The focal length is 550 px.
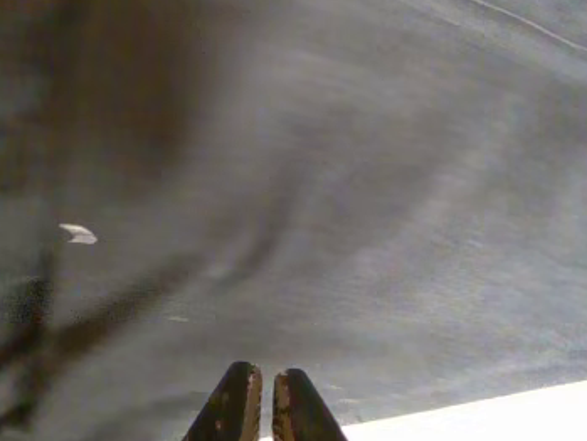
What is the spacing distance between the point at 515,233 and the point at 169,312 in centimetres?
9.8

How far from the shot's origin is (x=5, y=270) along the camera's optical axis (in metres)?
0.136

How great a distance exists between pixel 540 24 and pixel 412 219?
0.062 m

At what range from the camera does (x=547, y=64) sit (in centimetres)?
14.9

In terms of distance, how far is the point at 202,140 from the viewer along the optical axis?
130mm

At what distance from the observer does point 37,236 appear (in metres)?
0.133

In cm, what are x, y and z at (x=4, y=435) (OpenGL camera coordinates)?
(-8.4, -6.2, -15.7)

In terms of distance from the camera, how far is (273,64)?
5.05 inches

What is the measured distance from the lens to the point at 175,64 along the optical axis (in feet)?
0.407

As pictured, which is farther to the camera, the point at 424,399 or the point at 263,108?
the point at 424,399

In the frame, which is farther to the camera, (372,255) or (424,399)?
(424,399)

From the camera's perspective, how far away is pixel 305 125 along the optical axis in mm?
135

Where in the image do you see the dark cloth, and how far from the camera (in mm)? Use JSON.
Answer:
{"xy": [370, 145], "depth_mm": 142}

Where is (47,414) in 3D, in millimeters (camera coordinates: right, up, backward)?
(-68, -54, -150)

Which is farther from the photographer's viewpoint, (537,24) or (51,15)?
(537,24)

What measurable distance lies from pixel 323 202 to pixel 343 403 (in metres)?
0.069

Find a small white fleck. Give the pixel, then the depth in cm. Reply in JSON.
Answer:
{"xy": [78, 234], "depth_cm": 13.4}

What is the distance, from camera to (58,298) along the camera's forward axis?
138 millimetres
